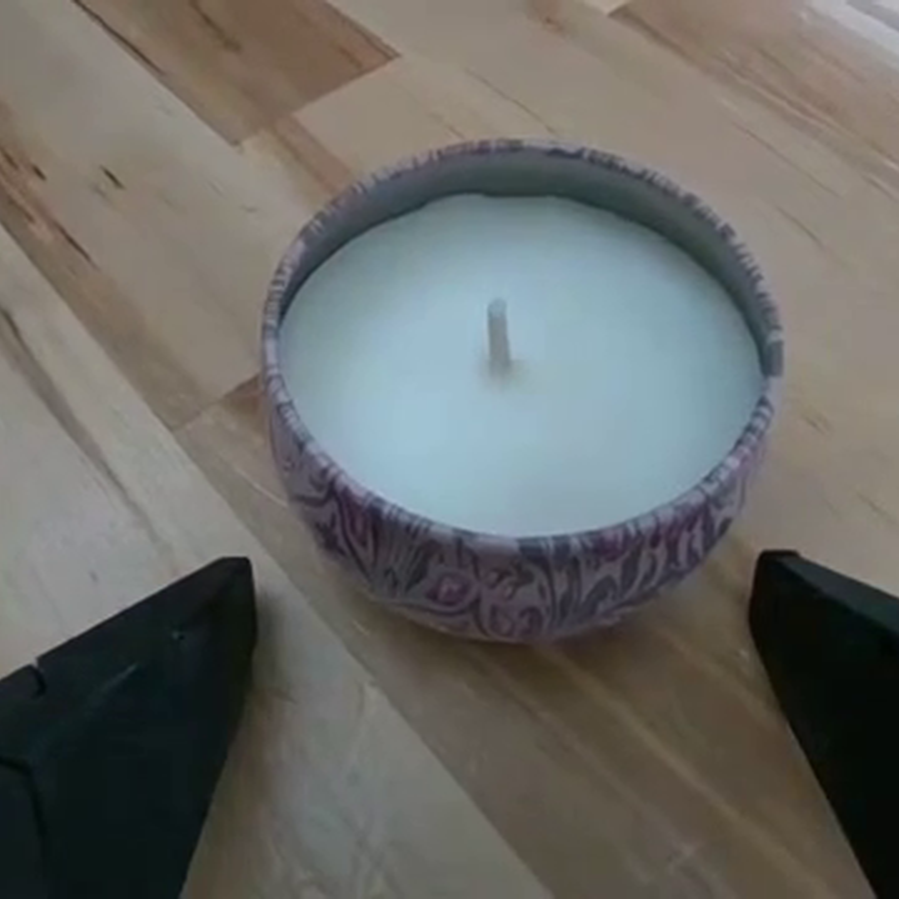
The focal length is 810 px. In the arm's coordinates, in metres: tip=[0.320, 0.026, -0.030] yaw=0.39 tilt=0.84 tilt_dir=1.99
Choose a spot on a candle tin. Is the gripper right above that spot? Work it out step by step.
Candle tin: at (518, 388)
Going straight down, the gripper lands at: (518, 587)
Gap right in the picture ≈ -0.001 m
Gap up in the picture ≈ 0.012 m
Picture right, in the arm's axes = (cos(yaw), sin(yaw)) = (cos(0.39), sin(0.39)) = (0.925, 0.380)
Picture up, in the arm's axes = (-sin(yaw), cos(yaw)) = (-0.380, 0.925)
Move = gap right × picture right + gap up × picture up = -0.001 × (0.925, 0.380) + 0.012 × (-0.380, 0.925) = (-0.005, 0.011) m
Goal = tip + move = (0.320, 0.026) + (-0.005, 0.011) = (0.315, 0.037) m
Length of the move = √((-0.005)² + 0.011²) = 0.012 m
Lined up (within 0.02 m)? 0.012 < 0.02, so yes
